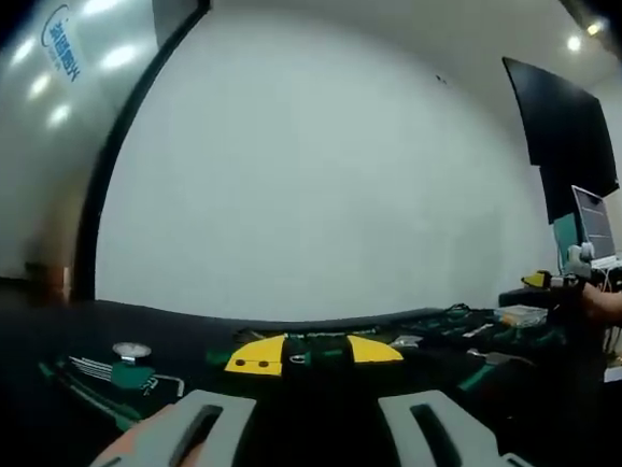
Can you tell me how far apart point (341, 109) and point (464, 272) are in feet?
3.02

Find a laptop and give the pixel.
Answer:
(596, 228)

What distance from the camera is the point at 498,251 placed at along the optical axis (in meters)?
1.05

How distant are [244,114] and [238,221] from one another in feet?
1.22

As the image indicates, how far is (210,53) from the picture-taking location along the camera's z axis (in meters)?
0.67

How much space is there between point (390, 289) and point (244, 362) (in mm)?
755

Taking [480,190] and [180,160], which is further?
[480,190]

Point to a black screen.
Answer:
[563, 139]

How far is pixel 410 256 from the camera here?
804 mm

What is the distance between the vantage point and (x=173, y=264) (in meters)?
0.55

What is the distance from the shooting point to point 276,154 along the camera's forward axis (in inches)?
27.33

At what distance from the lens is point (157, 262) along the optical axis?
0.54 meters

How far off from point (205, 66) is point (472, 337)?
1139 mm

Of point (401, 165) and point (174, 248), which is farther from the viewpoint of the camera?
point (401, 165)

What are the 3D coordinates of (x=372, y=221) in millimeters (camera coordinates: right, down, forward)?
(213, -43, 769)

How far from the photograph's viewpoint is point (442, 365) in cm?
18.0

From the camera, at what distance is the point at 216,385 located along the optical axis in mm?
61

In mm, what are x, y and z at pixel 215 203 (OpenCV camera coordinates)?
(-274, -86, 616)

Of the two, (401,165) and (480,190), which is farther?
(480,190)

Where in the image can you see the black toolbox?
(313, 356)
